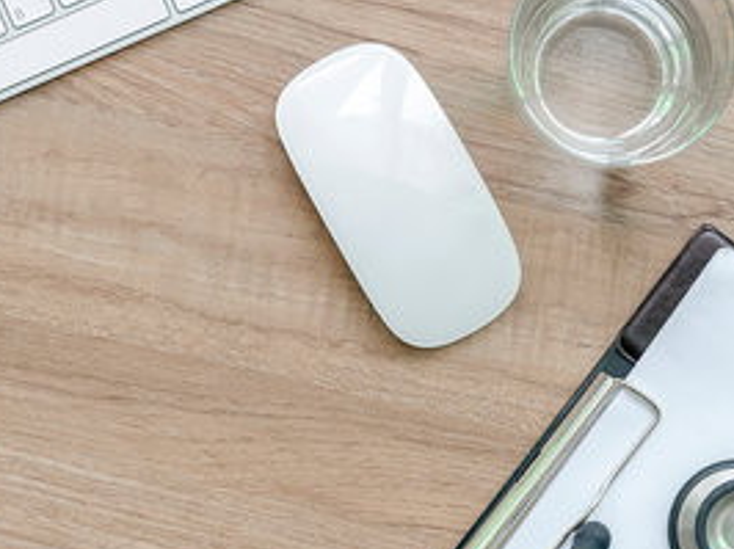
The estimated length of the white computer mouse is 0.112 meters.
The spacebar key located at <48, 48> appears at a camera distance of 0.818 meters.
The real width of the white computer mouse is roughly 0.057 meters.
